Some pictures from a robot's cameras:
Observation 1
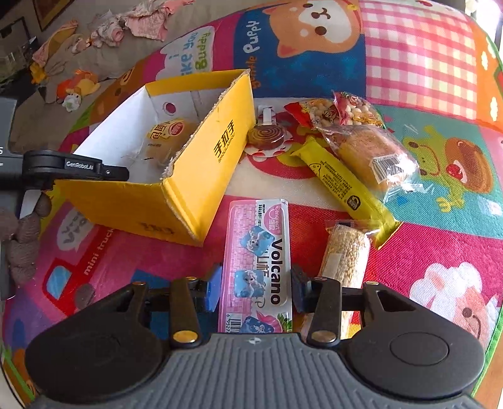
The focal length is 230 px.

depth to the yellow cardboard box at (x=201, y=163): 0.179 metres
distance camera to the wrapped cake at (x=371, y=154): 0.182 metres
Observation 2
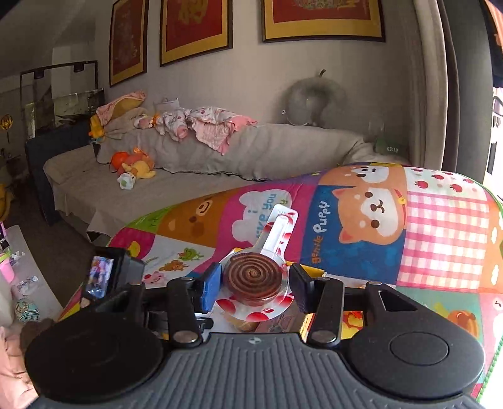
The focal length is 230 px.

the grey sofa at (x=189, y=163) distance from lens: 1.418 metres
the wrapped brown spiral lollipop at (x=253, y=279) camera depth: 0.132 metres
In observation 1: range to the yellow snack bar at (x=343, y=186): 0.195 metres
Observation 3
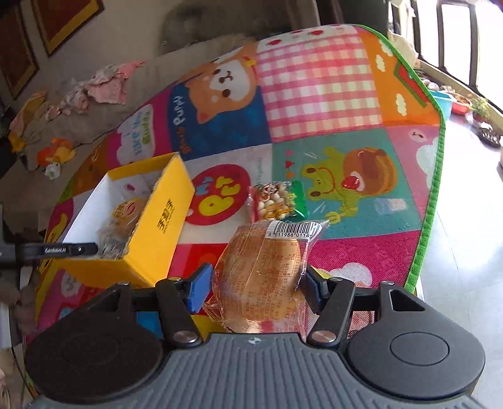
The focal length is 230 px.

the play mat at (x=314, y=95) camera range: 0.355 metres
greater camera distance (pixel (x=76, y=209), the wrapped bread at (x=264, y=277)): pixel (x=76, y=209)
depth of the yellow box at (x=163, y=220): 0.288 metres
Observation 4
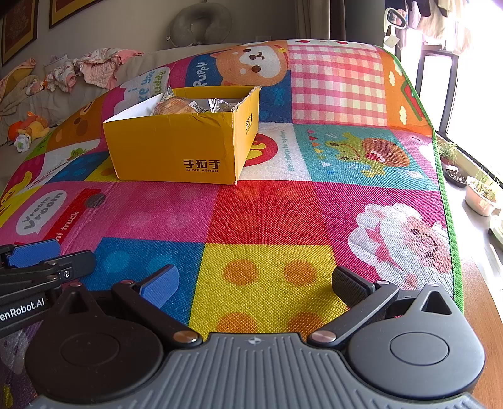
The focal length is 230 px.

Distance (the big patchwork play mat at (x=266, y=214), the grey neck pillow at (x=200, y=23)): 1.223 metres
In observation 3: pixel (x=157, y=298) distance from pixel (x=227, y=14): 1.250 metres
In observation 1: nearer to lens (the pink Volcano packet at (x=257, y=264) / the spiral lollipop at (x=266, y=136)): the pink Volcano packet
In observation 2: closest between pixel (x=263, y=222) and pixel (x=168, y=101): pixel (x=263, y=222)
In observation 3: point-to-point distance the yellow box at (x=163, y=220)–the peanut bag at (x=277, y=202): 0.148 metres
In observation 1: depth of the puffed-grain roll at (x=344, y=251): 0.153 metres
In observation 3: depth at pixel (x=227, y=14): 0.826 metres
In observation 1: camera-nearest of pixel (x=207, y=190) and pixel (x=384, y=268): pixel (x=384, y=268)
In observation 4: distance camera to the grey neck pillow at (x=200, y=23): 0.887 metres
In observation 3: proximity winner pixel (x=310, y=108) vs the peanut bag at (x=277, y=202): the peanut bag at (x=277, y=202)
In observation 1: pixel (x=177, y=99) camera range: 0.284 metres
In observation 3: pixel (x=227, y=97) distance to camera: 0.387 metres
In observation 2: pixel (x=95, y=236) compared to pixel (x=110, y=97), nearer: pixel (x=95, y=236)
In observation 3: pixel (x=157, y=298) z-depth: 0.079 metres
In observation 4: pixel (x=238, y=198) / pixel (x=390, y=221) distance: 0.155 metres
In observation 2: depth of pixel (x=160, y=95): 1.663 metres
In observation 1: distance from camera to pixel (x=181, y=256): 0.195 metres
